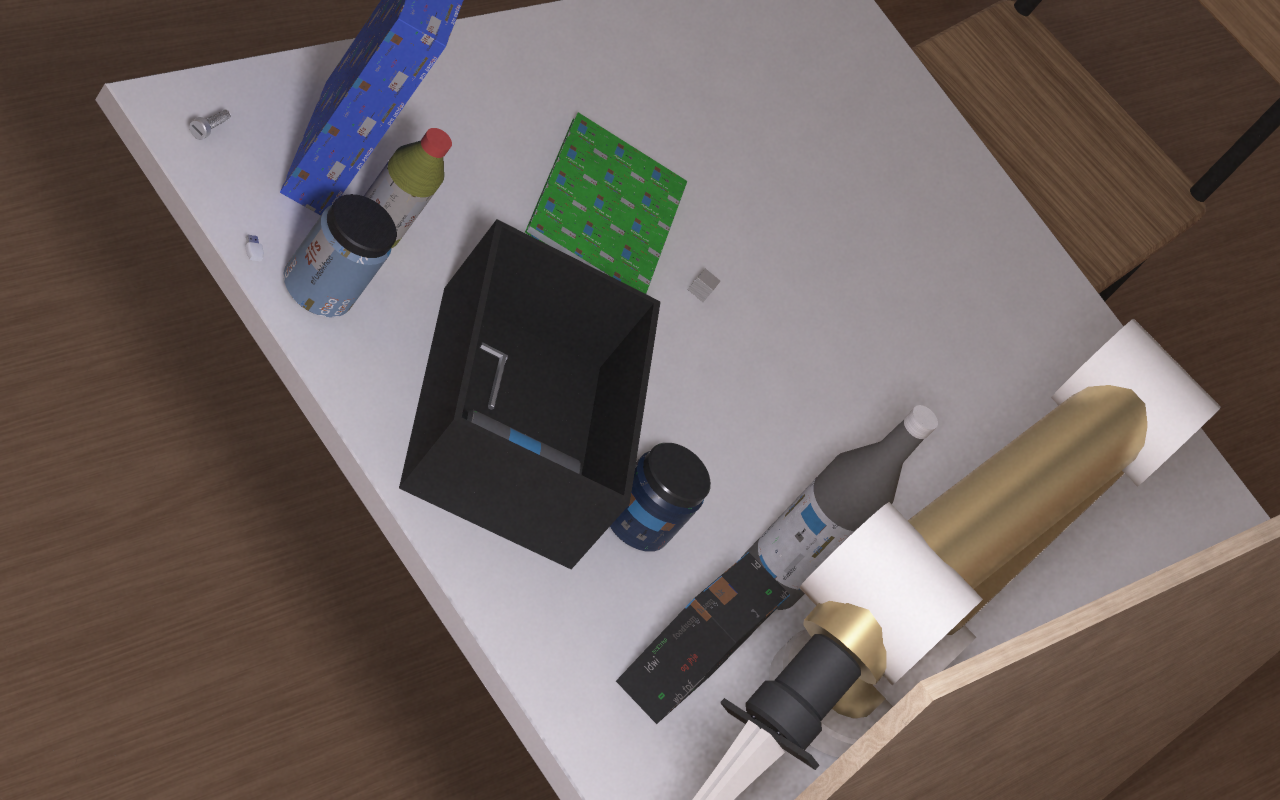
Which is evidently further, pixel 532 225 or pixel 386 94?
pixel 532 225

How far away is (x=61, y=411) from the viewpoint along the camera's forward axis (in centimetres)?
385.1

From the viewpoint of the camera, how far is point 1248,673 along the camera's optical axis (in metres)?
3.944

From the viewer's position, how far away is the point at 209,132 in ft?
10.809

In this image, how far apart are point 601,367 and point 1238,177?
248.5 cm

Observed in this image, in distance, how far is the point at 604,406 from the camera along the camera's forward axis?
3.329 metres

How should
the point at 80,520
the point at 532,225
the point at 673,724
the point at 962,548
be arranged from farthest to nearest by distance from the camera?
the point at 80,520
the point at 532,225
the point at 673,724
the point at 962,548

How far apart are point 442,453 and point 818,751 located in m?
0.505

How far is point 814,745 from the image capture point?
10.577 feet

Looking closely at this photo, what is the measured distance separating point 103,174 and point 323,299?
1.018 meters

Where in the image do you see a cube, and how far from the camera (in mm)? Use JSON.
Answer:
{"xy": [704, 285], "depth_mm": 3557}

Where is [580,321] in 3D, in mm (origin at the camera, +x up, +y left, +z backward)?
(84, 64, -3364)

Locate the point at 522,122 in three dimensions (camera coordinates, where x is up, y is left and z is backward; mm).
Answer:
(318, 135, -3598)

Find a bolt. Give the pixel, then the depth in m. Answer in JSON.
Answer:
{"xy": [206, 125], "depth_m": 3.289}

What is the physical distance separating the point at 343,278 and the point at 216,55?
128.6 cm

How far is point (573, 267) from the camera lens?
3.310 m

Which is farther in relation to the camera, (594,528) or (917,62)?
(917,62)

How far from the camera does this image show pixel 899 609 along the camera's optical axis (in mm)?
2705

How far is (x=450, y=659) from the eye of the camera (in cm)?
393.6
